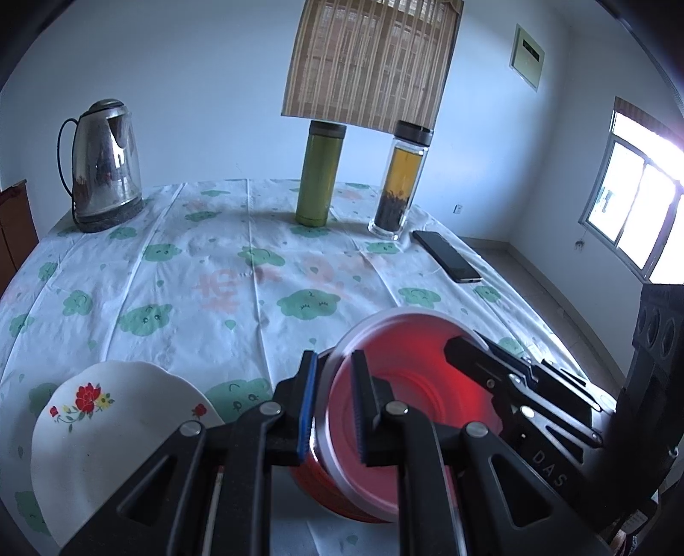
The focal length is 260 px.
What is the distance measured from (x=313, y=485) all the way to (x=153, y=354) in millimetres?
188

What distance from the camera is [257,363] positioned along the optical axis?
0.718 ft

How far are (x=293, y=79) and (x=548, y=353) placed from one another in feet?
5.874

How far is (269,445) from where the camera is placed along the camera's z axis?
0.218ft

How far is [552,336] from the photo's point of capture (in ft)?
1.094

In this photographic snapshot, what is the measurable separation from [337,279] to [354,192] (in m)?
0.400

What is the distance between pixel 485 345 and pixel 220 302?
25.2 cm

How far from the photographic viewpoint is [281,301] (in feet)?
0.941

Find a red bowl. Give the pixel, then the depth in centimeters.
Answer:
(443, 381), 15.3 centimeters

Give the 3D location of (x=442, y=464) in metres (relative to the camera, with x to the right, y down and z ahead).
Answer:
(0.028, 0.045, 0.053)

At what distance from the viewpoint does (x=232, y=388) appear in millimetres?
190

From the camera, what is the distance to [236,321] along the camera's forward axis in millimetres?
250

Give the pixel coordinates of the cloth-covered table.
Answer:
(205,300)

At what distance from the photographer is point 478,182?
2.094m

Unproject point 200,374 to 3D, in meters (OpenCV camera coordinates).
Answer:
(-0.115, 0.070, 0.196)

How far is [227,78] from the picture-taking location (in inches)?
41.20

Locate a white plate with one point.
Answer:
(107, 432)

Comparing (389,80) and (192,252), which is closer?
(192,252)

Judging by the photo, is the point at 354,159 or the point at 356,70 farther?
the point at 354,159

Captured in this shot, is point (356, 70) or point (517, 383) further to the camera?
point (356, 70)
